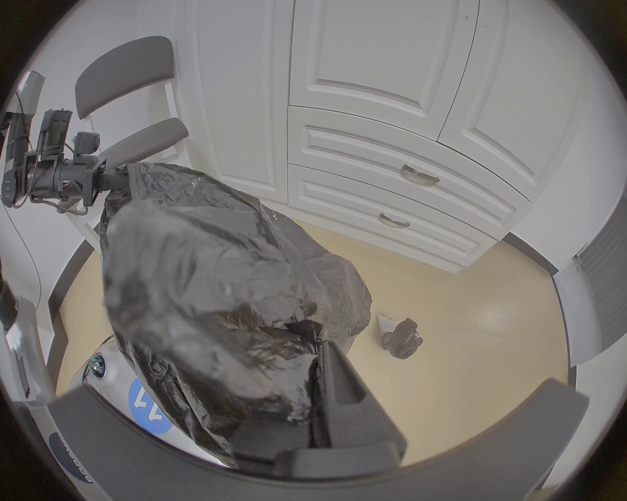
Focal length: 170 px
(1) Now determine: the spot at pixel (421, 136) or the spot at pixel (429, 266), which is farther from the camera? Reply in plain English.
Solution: The spot at pixel (429, 266) sits farther back.
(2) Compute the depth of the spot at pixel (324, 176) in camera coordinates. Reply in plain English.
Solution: 0.518 meters or so.
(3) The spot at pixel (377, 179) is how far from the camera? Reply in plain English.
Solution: 0.460 meters or so.
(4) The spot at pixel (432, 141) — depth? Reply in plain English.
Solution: Close to 0.321 meters.
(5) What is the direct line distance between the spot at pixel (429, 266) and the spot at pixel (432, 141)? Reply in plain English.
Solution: Close to 0.517 meters.
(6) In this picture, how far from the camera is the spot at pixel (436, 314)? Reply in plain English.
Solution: Maybe 0.519 meters.
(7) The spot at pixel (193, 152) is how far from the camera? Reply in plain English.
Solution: 0.593 meters or so.
